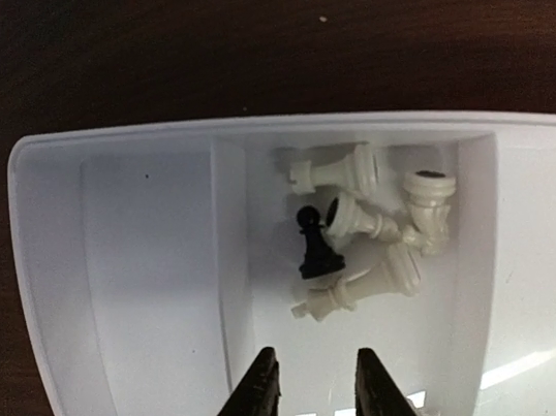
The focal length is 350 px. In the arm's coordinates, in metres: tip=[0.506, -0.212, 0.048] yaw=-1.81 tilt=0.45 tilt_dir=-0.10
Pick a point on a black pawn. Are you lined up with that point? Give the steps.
Black pawn: pixel (321, 260)
Spot straight below the gripper: (323, 326)
Gap right in the image ≈ 0.000 m
Gap up in the image ≈ 0.028 m
Image right, in the arm's axes = (cos(yaw), sin(yaw)) = (cos(-1.81), sin(-1.81)) = (-0.237, -0.972)
Image up, in the arm's axes = (-sin(yaw), cos(yaw)) = (0.972, -0.237)
Move = gap right × image right + gap up × image up = 0.000 × (-0.237, -0.972) + 0.028 × (0.972, -0.237) = (0.027, -0.007) m
Target = tip + move = (0.506, -0.212) + (0.027, -0.007) = (0.533, -0.219) m
Distance to move = √(0.027² + (-0.007)²) = 0.028 m
Lined up (within 0.02 m)? 0.028 ≥ 0.02, so no
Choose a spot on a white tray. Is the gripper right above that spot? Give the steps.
White tray: pixel (158, 246)
Spot straight below the gripper: (323, 326)
Gap right in the image ≈ -0.065 m
Gap up in the image ≈ 0.029 m
Image right, in the arm's axes = (cos(yaw), sin(yaw)) = (cos(-1.81), sin(-1.81)) = (-0.237, -0.972)
Image up, in the arm's axes = (-sin(yaw), cos(yaw)) = (0.972, -0.237)
Move = gap right × image right + gap up × image up = -0.065 × (-0.237, -0.972) + 0.029 × (0.972, -0.237) = (0.044, 0.056) m
Target = tip + move = (0.506, -0.212) + (0.044, 0.056) = (0.550, -0.156) m
Distance to move = √(0.044² + 0.056²) = 0.071 m
Lined up (within 0.02 m)? 0.071 ≥ 0.02, so no
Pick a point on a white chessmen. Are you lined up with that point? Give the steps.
White chessmen: pixel (353, 172)
Spot straight below the gripper: (323, 326)
Gap right in the image ≈ 0.011 m
Gap up in the image ≈ 0.056 m
Image right, in the arm's axes = (cos(yaw), sin(yaw)) = (cos(-1.81), sin(-1.81)) = (-0.237, -0.972)
Image up, in the arm's axes = (-sin(yaw), cos(yaw)) = (0.972, -0.237)
Move = gap right × image right + gap up × image up = 0.011 × (-0.237, -0.972) + 0.056 × (0.972, -0.237) = (0.052, -0.024) m
Target = tip + move = (0.506, -0.212) + (0.052, -0.024) = (0.558, -0.236) m
Distance to move = √(0.052² + (-0.024)²) = 0.057 m
Lined up (within 0.02 m)? 0.057 ≥ 0.02, so no
